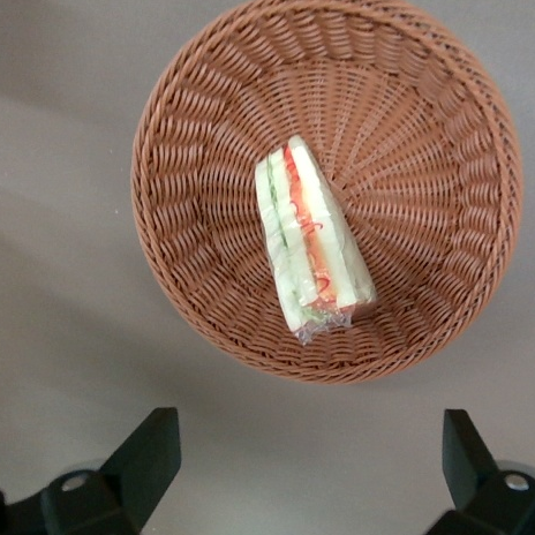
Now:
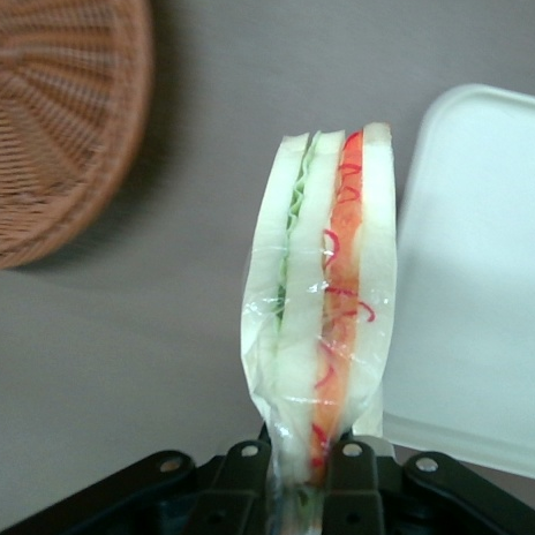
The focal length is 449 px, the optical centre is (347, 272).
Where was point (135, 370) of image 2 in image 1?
[381, 450]
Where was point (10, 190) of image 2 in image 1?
hidden
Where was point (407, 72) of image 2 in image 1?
out of view
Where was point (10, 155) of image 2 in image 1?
hidden
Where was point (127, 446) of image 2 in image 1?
[356, 506]
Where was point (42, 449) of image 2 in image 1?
[280, 500]
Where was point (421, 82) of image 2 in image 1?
out of view
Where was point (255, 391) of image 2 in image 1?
moved
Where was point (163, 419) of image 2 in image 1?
[393, 488]
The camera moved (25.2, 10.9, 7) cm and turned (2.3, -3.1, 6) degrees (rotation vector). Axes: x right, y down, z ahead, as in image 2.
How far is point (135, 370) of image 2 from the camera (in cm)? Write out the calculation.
Match in image 1: (381, 450)
Lens distortion: small
With the camera's turn undone = (381, 450) rotated by (-2.3, 3.1, -6) degrees = (426, 467)
Disparity in x = 426 - 135 = 291 px
Pixels from centre = 426 - 347 = 79 px
Depth = (focal length * move right - pixels from centre * move ahead) / disparity = (449 * 25.2 - 79 * 7) / 291 = (11314.8 - 553) / 291 = 10761.8 / 291 = 37.0 cm
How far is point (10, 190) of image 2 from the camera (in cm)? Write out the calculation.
Match in image 1: hidden, so can't triangulate
Depth by eye ≈ 32.2 cm
